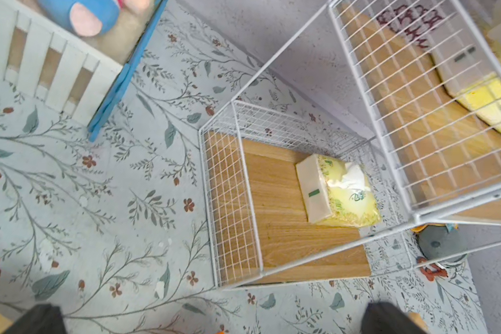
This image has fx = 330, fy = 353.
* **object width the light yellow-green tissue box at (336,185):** 4.1 inches
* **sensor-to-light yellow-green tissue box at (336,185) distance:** 19.4 inches
